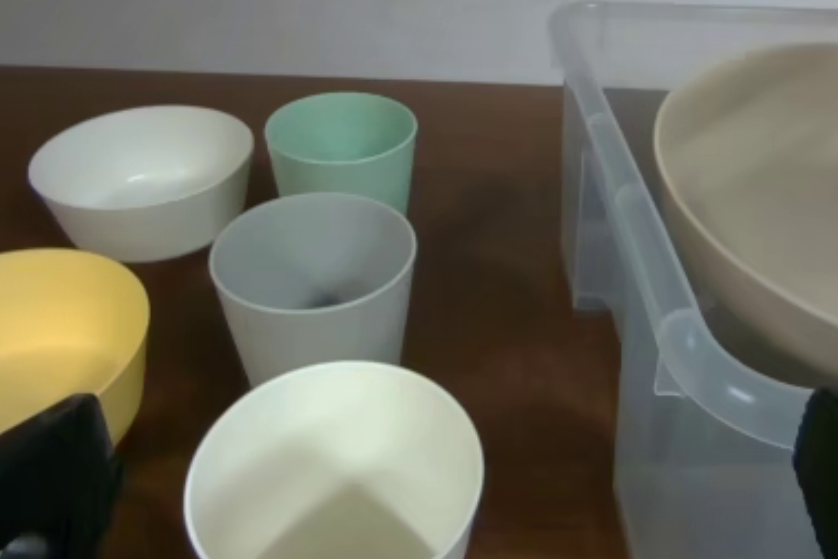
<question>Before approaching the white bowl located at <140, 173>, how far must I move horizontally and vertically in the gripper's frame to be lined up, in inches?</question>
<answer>8in left and 5in down</answer>
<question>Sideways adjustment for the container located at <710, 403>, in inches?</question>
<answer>2in right</answer>
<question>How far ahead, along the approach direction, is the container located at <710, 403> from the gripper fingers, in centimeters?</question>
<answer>about 4cm</answer>
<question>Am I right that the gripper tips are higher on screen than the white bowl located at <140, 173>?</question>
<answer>no</answer>
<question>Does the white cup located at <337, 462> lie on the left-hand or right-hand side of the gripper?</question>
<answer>left</answer>
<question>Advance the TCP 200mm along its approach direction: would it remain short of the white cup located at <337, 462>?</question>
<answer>no</answer>
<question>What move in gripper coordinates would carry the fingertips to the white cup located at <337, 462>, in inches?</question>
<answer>2in left, 4in down and 4in forward</answer>
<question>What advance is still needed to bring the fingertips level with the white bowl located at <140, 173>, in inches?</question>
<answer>about 13in</answer>
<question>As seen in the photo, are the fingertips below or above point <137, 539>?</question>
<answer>above</answer>
